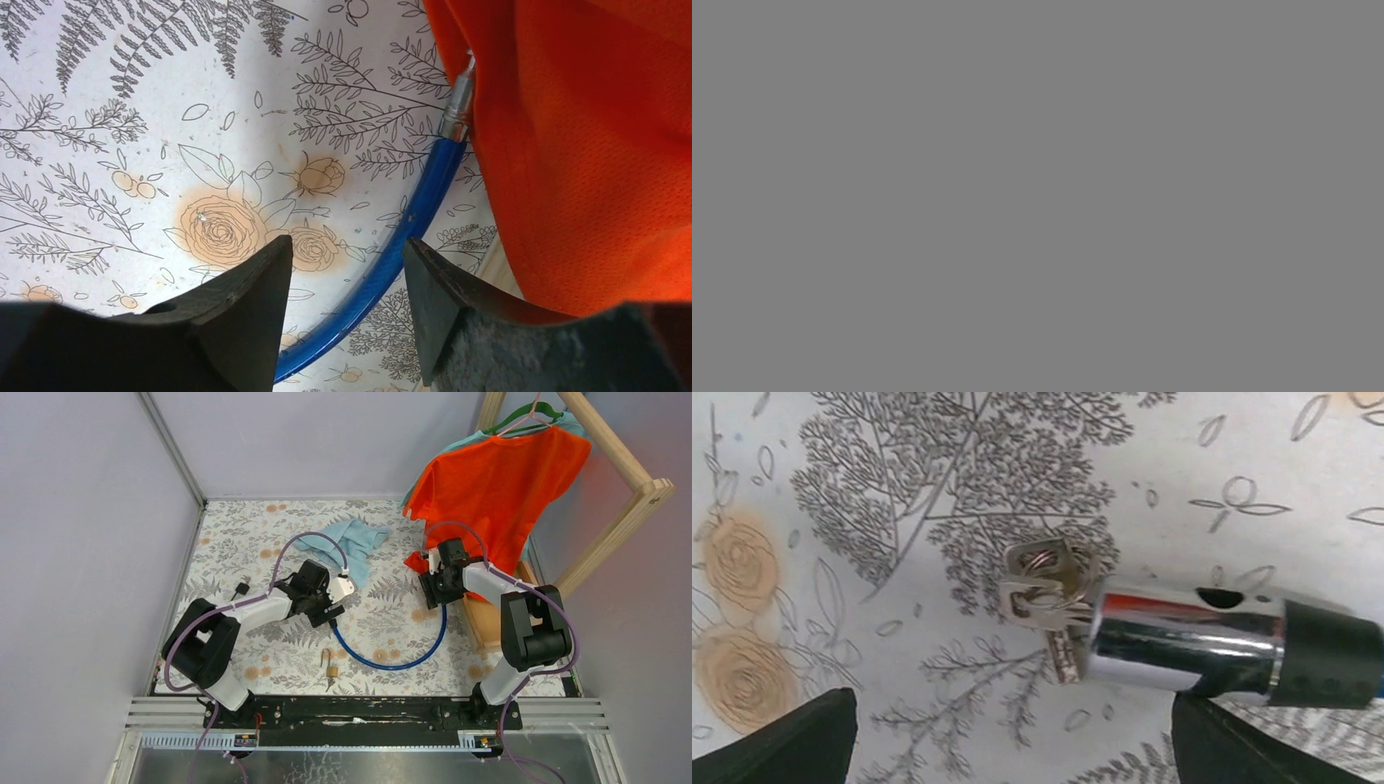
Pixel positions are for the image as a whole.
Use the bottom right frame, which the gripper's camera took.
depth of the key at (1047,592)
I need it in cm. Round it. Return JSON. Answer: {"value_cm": 15}
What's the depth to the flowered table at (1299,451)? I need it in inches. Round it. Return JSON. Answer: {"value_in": 5}
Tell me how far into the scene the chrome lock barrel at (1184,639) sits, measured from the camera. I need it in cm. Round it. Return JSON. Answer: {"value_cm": 13}
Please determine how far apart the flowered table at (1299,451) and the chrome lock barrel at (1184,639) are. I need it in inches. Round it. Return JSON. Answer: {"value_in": 2}
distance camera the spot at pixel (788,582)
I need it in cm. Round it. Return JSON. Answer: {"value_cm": 18}
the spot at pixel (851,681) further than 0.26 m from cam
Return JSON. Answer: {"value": false}
